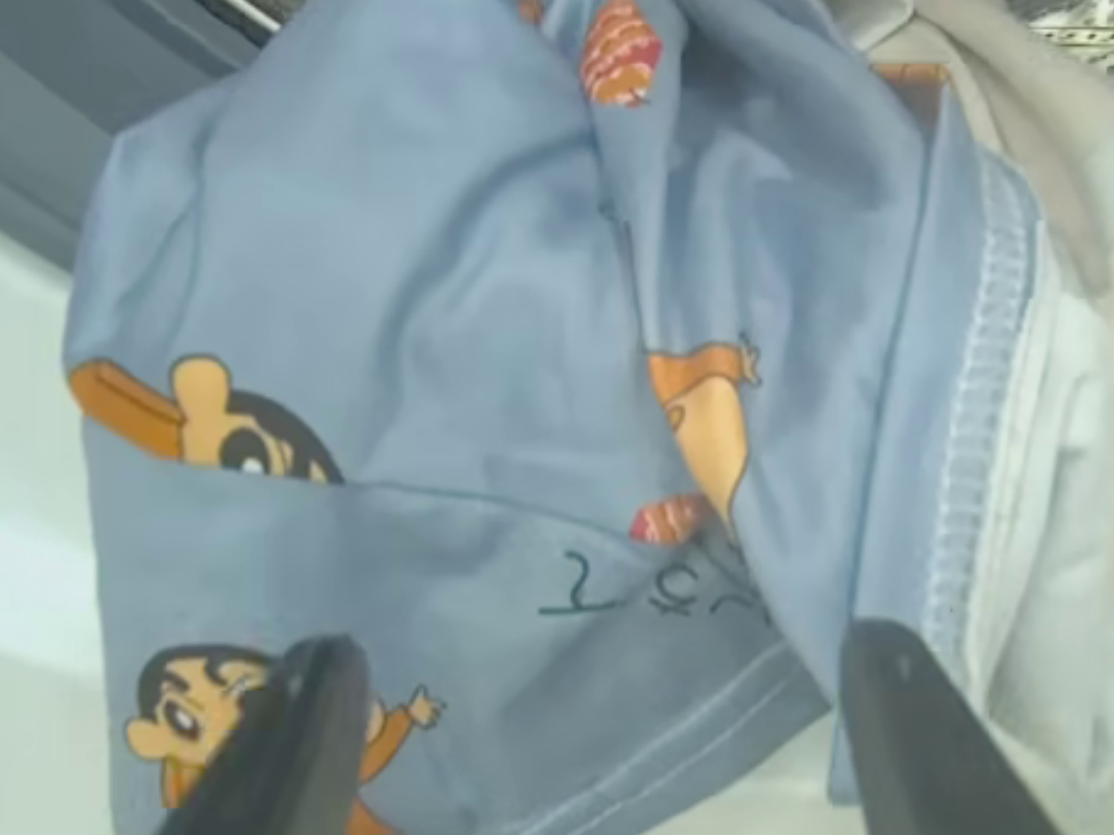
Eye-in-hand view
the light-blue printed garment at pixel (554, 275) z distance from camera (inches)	6.4
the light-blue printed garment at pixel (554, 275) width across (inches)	6.0
